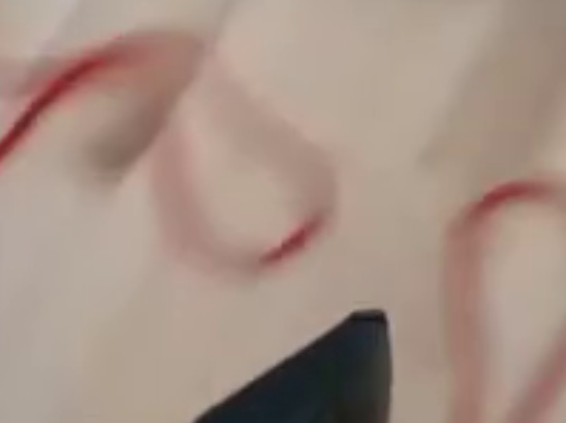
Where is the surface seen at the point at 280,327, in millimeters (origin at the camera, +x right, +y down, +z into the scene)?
(0, 25, 204)

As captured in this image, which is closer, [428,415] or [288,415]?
[288,415]

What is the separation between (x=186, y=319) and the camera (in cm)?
21.4

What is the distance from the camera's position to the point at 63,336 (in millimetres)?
226

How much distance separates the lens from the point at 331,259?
206mm

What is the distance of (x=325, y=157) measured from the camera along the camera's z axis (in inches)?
8.52

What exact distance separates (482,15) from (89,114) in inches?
4.05

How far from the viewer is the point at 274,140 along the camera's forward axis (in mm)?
223

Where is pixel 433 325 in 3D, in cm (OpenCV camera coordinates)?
(3.2, 2.4, 19.0)

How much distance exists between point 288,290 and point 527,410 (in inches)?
2.34

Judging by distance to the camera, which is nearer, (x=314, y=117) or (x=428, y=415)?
(x=428, y=415)

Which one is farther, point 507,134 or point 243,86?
point 243,86

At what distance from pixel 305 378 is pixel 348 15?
0.511 ft

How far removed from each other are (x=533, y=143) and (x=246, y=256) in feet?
0.228

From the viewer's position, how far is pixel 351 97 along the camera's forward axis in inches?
8.65

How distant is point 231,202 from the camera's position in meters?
0.221

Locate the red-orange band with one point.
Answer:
(530,398)

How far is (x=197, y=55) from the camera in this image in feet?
0.796
